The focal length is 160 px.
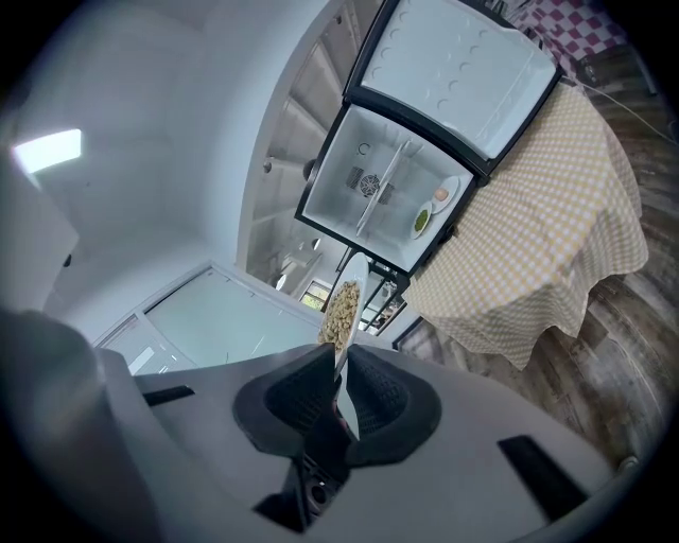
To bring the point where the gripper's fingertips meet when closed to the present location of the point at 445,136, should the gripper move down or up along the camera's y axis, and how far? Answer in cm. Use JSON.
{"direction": "up", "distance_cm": 38.6}

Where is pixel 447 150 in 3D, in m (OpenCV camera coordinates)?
(0.300, -0.329, 0.339)

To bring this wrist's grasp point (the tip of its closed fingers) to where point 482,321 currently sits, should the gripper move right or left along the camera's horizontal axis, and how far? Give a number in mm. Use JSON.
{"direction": "right", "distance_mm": 309}

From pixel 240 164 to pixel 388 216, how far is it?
149.4 cm

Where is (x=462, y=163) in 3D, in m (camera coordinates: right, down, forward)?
(0.353, -0.300, 0.349)

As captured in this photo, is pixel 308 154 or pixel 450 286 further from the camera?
pixel 308 154

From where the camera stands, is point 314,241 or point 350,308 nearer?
point 350,308

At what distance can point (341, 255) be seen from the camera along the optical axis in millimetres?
4510

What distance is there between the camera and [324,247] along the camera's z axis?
14.950ft

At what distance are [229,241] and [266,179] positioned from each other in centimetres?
251.9

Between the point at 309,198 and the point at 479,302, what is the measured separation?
537 millimetres

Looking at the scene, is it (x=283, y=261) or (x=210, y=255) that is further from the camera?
(x=283, y=261)

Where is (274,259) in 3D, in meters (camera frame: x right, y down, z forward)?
(-1.902, -0.243, 4.466)

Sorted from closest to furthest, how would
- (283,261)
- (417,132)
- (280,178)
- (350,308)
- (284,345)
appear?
(350,308), (417,132), (284,345), (280,178), (283,261)

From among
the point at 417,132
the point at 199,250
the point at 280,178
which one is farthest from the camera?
the point at 280,178

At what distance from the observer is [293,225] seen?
4.56 meters

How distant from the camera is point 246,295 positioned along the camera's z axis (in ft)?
5.10

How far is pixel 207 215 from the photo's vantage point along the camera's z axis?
1.59 m

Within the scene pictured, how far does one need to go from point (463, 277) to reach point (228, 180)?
1969 mm

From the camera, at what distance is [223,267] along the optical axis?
1.63m

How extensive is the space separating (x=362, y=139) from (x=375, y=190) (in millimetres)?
211

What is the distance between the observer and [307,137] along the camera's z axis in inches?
142.40

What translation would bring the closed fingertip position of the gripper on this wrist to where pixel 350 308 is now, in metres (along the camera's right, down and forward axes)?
(0.015, -0.021, 0.016)

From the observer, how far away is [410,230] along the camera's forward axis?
652mm

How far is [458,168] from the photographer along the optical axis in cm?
37.1

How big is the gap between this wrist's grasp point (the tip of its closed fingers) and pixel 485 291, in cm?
35.2

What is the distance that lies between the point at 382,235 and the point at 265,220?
4007 millimetres
